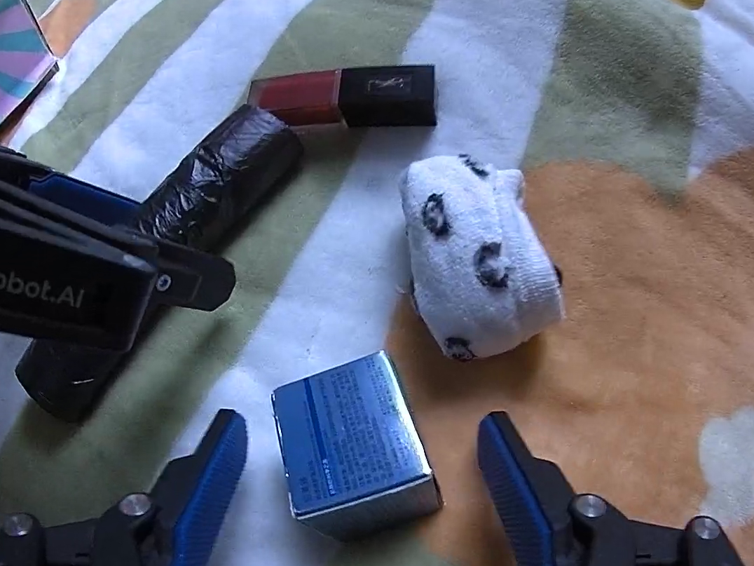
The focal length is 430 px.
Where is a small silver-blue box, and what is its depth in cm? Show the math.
Location: (352, 452)
Edges: (286, 474), (415, 428)
Apparent size = sqrt((415 - 286)^2 + (474 - 428)^2) = 137 px
True size ≈ 3.3 cm
Depth = focal length * true size / apparent size = 430 * 3.3 / 137 = 10.4 cm
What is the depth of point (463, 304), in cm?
11.8
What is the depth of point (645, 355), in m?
0.122
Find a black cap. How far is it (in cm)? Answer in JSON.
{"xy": [399, 94], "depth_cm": 15.5}
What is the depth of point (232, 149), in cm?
16.0
